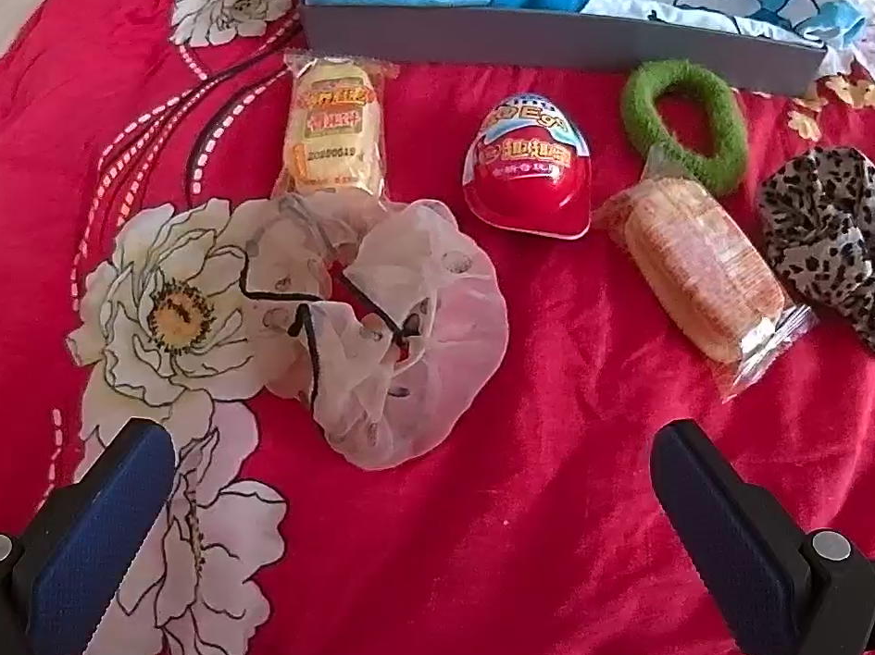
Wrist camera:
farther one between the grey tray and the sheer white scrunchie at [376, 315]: grey tray
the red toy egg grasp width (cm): 5.2
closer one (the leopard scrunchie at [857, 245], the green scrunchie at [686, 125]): leopard scrunchie
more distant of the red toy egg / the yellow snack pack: yellow snack pack
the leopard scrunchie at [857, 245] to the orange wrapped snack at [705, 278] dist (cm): 6.9
